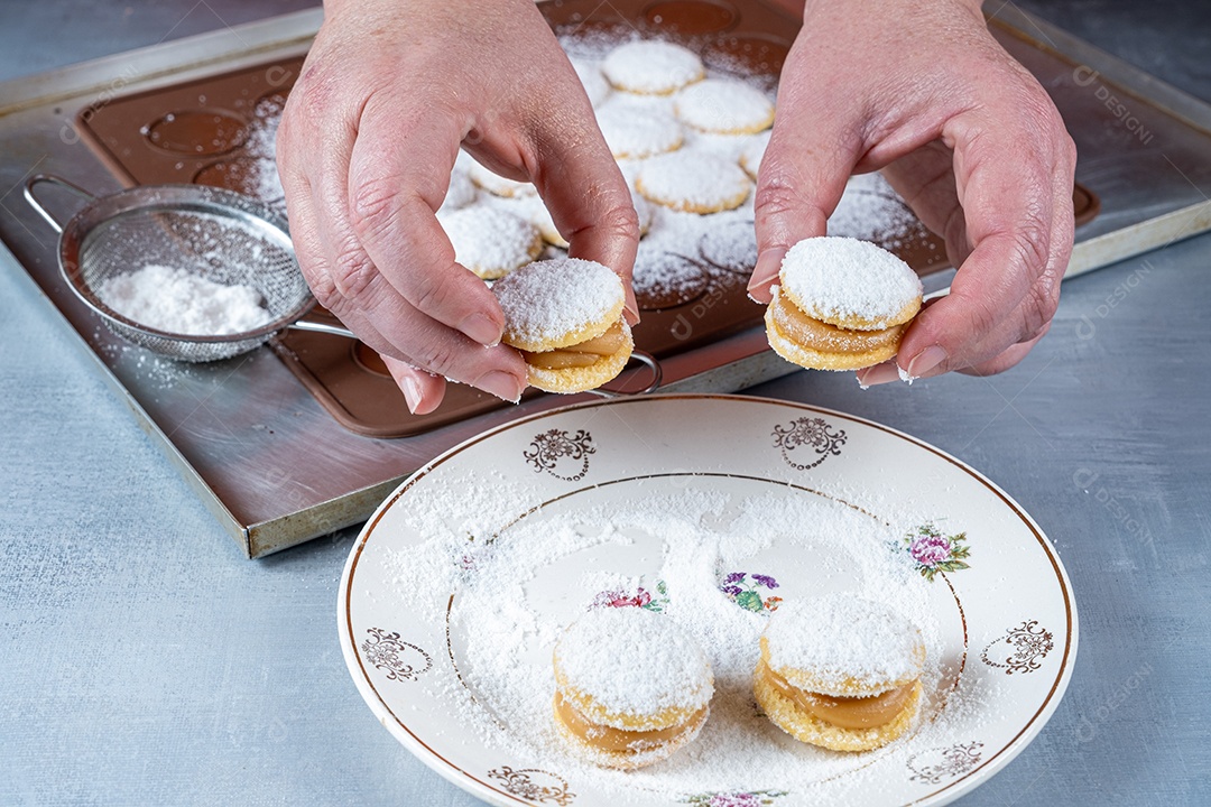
Query: Jaw opening for the alfajor cookie near column 839, row 671 (centimetres)?
Result: 4.4 cm
Query: which one closer to camera, the alfajor cookie near column 839, row 671 or the fine mesh sieve?
Result: the alfajor cookie
